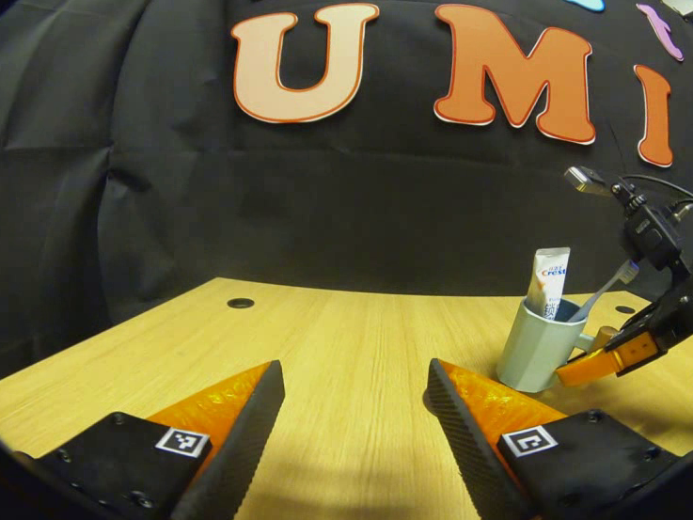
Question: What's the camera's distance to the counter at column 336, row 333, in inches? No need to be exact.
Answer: 19 inches

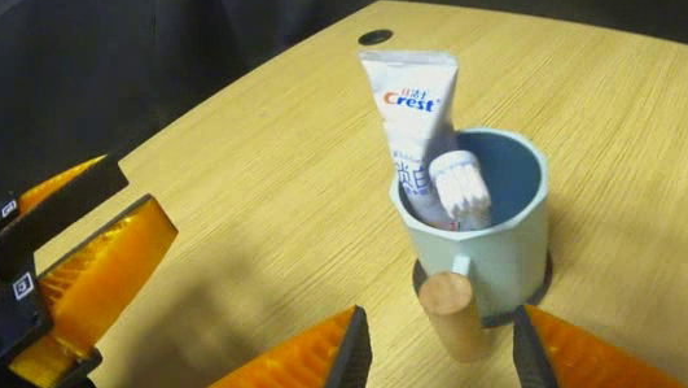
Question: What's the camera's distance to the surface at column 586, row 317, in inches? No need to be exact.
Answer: 9 inches

